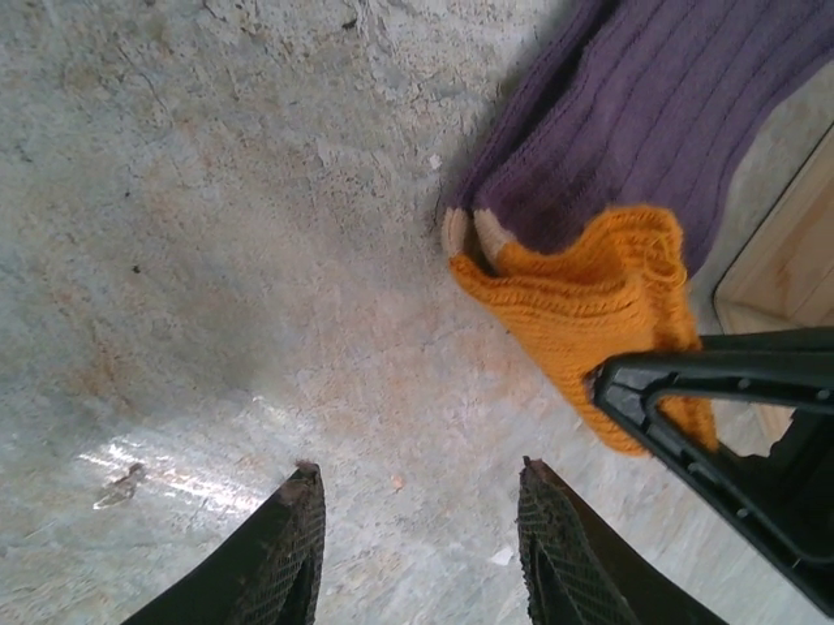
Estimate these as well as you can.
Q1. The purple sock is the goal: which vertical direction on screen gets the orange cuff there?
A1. Up.

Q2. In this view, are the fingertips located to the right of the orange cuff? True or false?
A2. False.

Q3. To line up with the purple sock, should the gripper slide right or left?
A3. Right.

